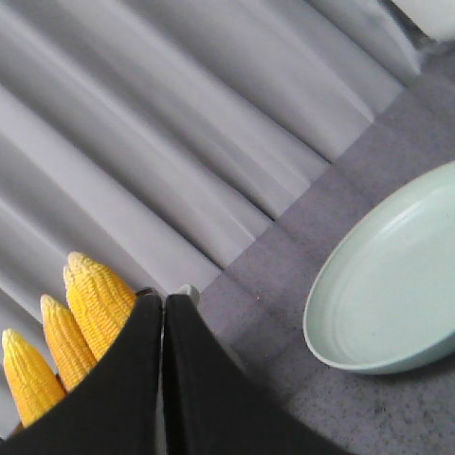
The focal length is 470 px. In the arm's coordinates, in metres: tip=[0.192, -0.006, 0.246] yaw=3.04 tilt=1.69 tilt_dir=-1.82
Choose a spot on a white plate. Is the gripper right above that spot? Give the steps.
White plate: at (386, 308)
Where the gripper would land: below the image
Gap right in the image ~ 0.046 m
Gap up in the image ~ 0.227 m
Image right, in the arm's axes = (cos(yaw), sin(yaw)) = (cos(3.04), sin(3.04)) = (-0.995, 0.101)
Image up, in the arm's axes = (-sin(yaw), cos(yaw)) = (-0.101, -0.995)
Move = gap right * image right + gap up * image up = 0.046 * (-0.995, 0.101) + 0.227 * (-0.101, -0.995) = (-0.069, -0.221) m
New position = tip + move = (0.192, -0.006) + (-0.069, -0.221) = (0.123, -0.227) m
Length of the move = sqrt((-0.069)**2 + (-0.221)**2) = 0.232 m
Lined up (within 0.02 m)? 0.232 >= 0.02, so no
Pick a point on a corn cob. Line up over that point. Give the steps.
Corn cob: at (36, 391)
Where the gripper would land: below the image
Gap right in the image ~ -0.244 m
Gap up in the image ~ 0.330 m
Image right, in the arm's axes = (cos(yaw), sin(yaw)) = (cos(3.04), sin(3.04)) = (-0.995, 0.101)
Image up, in the arm's axes = (-sin(yaw), cos(yaw)) = (-0.101, -0.995)
Move = gap right * image right + gap up * image up = -0.244 * (-0.995, 0.101) + 0.330 * (-0.101, -0.995) = (0.209, -0.353) m
New position = tip + move = (0.192, -0.006) + (0.209, -0.353) = (0.401, -0.359) m
Length of the move = sqrt(0.209**2 + (-0.353)**2) = 0.410 m
Lined up before moving (within 0.02 m)? 0.410 >= 0.02, so no
